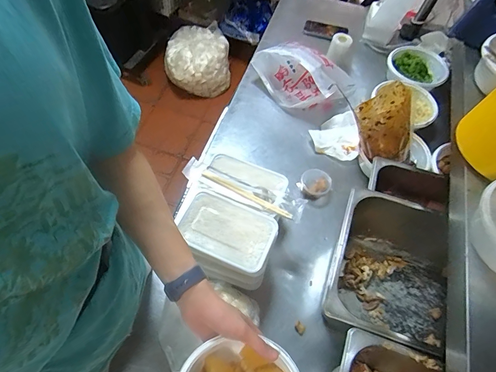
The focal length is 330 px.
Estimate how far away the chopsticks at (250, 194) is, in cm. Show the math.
Edge pixels: (203, 172), (292, 219)
Real size ≈ 19.4 cm
Size in pixels = √((292 - 203)² + (219 - 172)²) = 101 px
Depth = focal length · real size / size in pixels = 330 · 19.4 / 101 = 63.4 cm
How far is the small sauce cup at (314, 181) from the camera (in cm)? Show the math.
Edge pixels: (297, 184), (331, 184)
Real size ≈ 8.1 cm
Size in pixels = 331 - 297 = 34 px
Depth = focal length · real size / size in pixels = 330 · 8.1 / 34 = 78.6 cm
